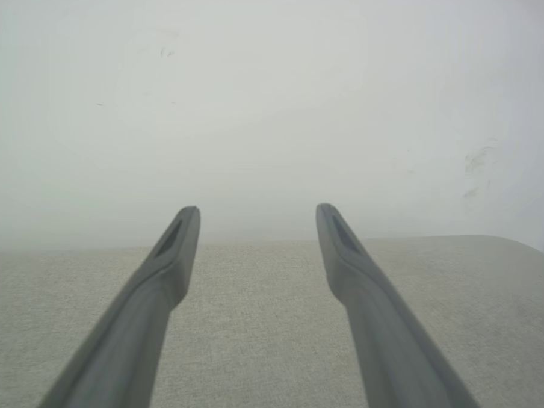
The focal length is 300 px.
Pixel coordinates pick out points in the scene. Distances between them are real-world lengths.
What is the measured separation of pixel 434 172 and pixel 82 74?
74.2 centimetres

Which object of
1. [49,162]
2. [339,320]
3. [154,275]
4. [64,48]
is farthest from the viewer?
[49,162]

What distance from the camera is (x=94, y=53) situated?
17.43 inches

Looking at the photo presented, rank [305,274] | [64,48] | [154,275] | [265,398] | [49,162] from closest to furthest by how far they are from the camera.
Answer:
[154,275]
[265,398]
[305,274]
[64,48]
[49,162]

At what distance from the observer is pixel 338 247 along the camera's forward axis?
0.08 m

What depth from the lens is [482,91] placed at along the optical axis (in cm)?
63.8

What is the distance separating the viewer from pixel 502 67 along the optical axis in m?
0.62

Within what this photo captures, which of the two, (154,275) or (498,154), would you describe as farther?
(498,154)

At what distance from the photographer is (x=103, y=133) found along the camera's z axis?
1.624ft

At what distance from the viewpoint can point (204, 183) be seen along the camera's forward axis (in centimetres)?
57.3

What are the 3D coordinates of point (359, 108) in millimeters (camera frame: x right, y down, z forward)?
(176, -192, 585)

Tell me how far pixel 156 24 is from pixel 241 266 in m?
0.39

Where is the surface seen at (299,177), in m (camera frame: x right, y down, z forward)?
(0.059, -0.055, 0.616)

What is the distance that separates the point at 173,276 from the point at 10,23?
1.826ft

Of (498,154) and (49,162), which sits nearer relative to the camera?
(49,162)

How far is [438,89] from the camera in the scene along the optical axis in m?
0.61

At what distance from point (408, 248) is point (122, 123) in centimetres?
51.9

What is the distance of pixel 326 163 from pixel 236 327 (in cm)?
42.0

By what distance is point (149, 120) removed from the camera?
503 millimetres

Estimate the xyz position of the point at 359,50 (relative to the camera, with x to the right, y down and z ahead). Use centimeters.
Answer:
(16.4, -28.6, 53.7)

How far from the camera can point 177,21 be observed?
17.73 inches

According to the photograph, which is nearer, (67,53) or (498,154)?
(67,53)

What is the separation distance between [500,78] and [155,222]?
811mm
